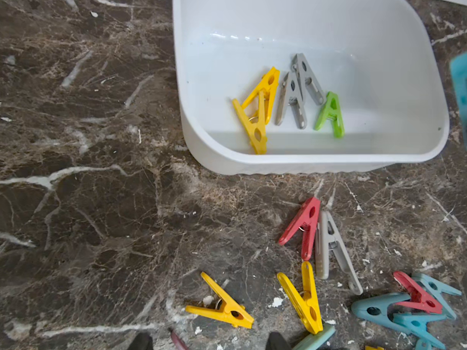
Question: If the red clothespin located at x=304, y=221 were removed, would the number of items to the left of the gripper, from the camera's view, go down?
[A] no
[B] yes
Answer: [A] no

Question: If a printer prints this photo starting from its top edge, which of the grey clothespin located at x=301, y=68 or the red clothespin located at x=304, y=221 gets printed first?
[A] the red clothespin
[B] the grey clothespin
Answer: [B] the grey clothespin

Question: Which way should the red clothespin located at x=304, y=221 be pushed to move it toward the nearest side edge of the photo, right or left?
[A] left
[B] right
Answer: [B] right

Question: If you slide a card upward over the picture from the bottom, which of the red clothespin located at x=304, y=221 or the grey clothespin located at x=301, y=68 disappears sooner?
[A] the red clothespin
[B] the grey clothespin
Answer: [A] the red clothespin

